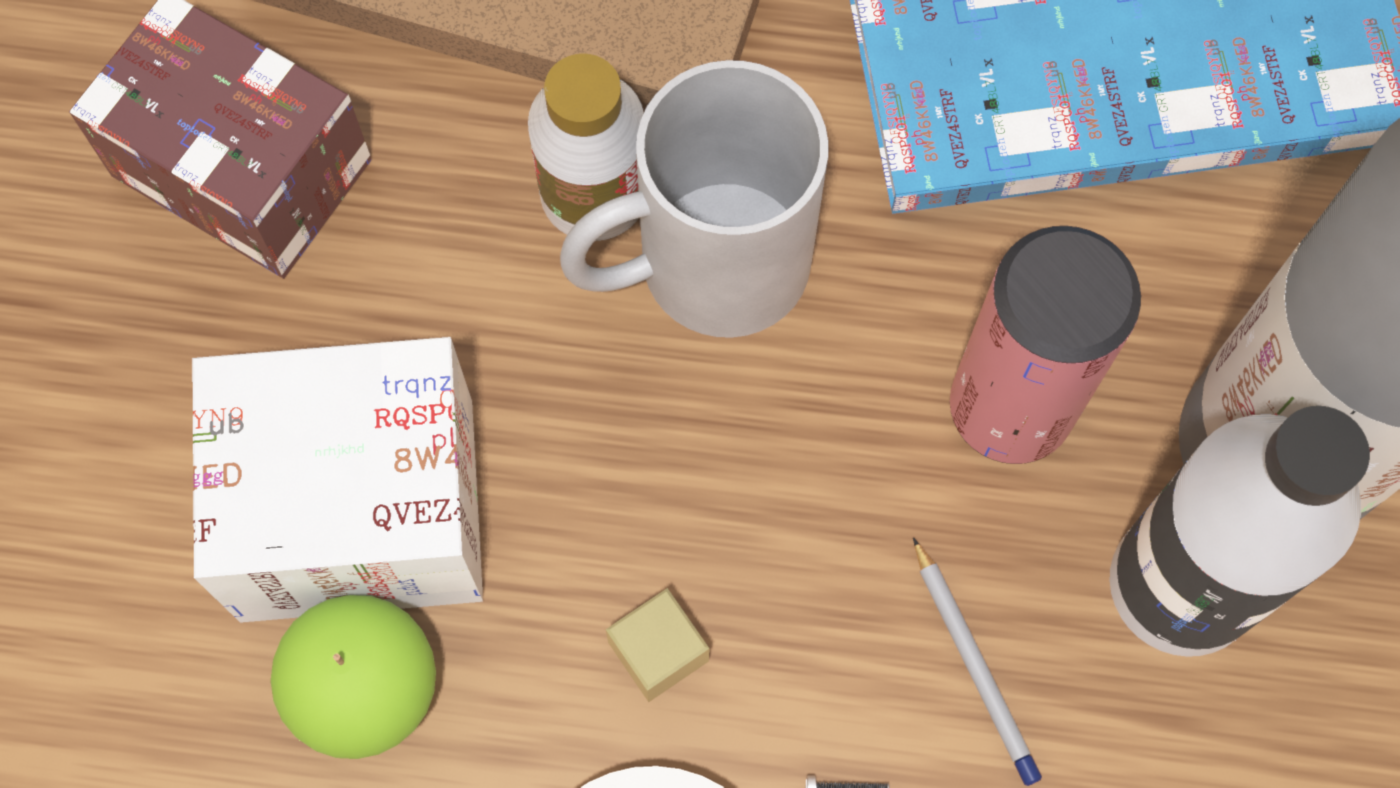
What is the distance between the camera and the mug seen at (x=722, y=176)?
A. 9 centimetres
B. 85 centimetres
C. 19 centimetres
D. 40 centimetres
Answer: B. 85 centimetres
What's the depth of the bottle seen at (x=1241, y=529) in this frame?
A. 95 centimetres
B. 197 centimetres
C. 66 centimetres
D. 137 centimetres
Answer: C. 66 centimetres
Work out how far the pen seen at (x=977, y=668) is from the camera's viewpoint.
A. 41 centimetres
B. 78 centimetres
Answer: B. 78 centimetres
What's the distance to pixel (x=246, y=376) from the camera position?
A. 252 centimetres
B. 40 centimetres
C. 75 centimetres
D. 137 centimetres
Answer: C. 75 centimetres
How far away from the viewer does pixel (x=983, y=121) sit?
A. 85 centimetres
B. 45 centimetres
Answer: A. 85 centimetres
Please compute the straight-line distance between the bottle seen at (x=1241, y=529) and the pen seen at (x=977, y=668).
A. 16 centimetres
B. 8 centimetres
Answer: A. 16 centimetres
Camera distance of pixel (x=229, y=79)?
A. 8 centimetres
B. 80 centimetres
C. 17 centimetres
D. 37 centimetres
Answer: B. 80 centimetres
